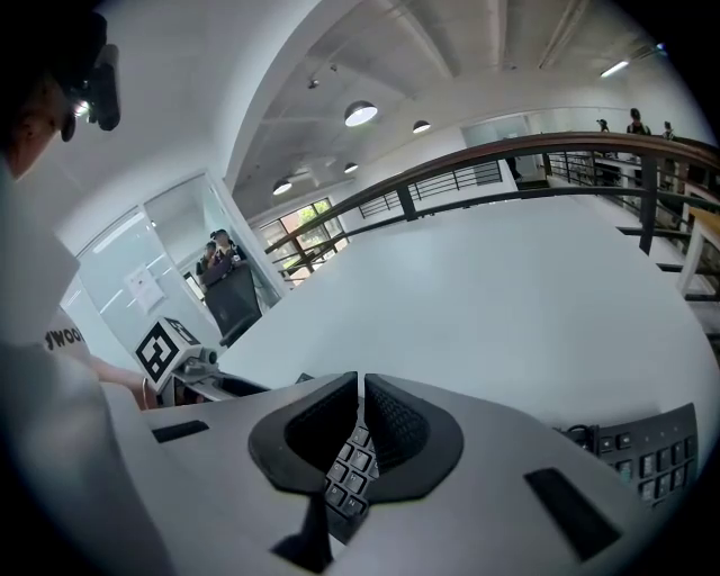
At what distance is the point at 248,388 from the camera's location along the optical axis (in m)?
0.196

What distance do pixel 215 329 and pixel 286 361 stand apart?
6.766ft

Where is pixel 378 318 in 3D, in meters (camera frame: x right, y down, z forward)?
(0.028, 0.054, 0.296)

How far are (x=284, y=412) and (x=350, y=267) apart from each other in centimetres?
54.1

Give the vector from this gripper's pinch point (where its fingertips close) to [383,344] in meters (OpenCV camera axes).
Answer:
(0.037, 0.030, 0.136)

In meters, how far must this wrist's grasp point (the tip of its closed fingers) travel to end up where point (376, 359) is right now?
0.129

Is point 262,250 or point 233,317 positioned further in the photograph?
point 262,250

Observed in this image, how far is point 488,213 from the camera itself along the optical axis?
0.488 meters

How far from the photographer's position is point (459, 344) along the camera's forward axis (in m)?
0.187

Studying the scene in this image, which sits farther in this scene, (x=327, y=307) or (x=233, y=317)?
(x=233, y=317)

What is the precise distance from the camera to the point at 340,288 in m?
0.472

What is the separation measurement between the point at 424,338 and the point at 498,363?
0.099m

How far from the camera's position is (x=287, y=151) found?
3.445m

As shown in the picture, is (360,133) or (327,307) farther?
(360,133)

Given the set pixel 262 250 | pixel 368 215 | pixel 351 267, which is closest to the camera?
pixel 351 267

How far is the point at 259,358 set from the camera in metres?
0.340

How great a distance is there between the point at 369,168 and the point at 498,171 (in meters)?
4.338

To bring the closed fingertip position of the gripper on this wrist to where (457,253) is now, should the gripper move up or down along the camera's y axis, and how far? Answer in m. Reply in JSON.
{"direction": "up", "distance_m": 0.135}

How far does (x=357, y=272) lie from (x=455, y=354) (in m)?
0.384

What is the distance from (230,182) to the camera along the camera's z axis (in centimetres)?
165.5

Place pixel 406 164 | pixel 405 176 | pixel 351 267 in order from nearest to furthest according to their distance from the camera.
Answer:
1. pixel 351 267
2. pixel 405 176
3. pixel 406 164

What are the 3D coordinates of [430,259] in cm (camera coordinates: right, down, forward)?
(16.5, -7.2, 39.5)

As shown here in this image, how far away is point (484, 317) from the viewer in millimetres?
200

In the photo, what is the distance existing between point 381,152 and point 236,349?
6.537 metres

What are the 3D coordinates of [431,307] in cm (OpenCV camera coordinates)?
(11.1, 3.1, 26.3)

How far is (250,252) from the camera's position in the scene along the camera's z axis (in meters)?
1.855

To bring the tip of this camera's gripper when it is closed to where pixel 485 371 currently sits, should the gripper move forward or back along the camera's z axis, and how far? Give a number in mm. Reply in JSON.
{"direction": "forward", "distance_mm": 39}
